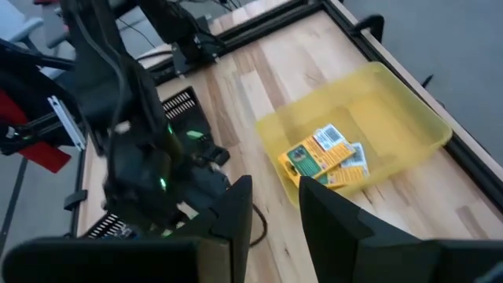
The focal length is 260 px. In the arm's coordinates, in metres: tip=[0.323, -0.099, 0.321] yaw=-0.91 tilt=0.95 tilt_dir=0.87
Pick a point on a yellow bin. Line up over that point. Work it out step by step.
Yellow bin: pixel (381, 117)
Going straight down, the gripper lands at: (320, 269)
Gap right in the image ≈ 0.143 m
Gap up in the image ≈ 0.247 m
Image right, in the arm's axes = (cos(yaw), sin(yaw)) = (cos(-0.91), sin(-0.91)) = (0.614, -0.790)
Image up, in the arm's axes = (-sin(yaw), cos(yaw)) = (0.790, 0.614)
Move = gap right × image right + gap up × image up = 0.143 × (0.614, -0.790) + 0.247 × (0.790, 0.614) = (0.283, 0.039) m
New position = tip + move = (0.323, -0.099) + (0.283, 0.039) = (0.606, -0.060) m
Distance to move = √(0.283² + 0.039²) = 0.286 m
Lined up before moving (within 0.02 m)? 0.286 ≥ 0.02, so no
